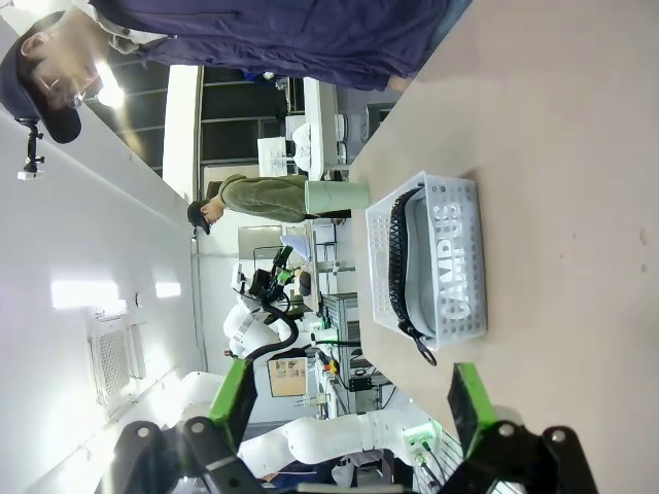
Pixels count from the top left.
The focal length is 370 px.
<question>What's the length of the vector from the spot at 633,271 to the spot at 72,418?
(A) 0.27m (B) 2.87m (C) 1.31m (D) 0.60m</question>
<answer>(B)</answer>
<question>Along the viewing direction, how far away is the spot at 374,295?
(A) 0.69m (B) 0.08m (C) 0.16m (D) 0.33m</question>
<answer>(A)</answer>
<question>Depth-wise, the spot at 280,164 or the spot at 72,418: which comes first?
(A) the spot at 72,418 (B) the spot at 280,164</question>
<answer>(A)</answer>
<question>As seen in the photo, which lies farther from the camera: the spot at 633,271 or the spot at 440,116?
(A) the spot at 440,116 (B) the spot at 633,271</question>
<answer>(A)</answer>
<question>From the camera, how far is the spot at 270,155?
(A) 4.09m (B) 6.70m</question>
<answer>(A)</answer>
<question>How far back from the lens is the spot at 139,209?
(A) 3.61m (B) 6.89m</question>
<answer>(A)</answer>
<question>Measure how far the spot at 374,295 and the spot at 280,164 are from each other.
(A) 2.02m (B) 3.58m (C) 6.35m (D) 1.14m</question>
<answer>(B)</answer>
